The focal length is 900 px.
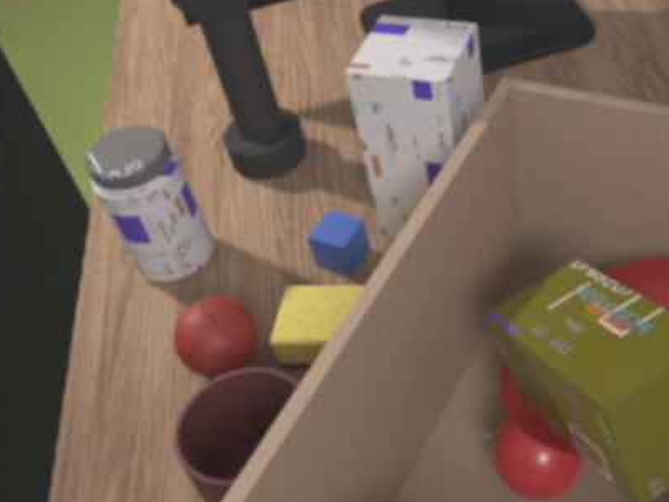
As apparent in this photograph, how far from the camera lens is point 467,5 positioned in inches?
37.09

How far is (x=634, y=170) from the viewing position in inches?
22.88

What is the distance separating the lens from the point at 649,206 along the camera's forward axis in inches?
23.46

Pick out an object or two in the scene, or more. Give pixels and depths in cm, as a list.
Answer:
- box [618, 378]: 41.4 cm
- block [339, 243]: 71.6 cm

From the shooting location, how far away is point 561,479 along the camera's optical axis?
1.711 ft

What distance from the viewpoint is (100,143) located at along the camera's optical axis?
2.376ft

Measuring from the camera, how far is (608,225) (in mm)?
627

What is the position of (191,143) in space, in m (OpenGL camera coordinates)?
(-0.134, 0.102, -0.903)

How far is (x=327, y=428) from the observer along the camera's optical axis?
46.8 cm

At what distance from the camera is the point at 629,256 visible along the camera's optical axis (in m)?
0.638

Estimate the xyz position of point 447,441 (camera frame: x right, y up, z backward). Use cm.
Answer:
(7.7, -13.0, -60.3)
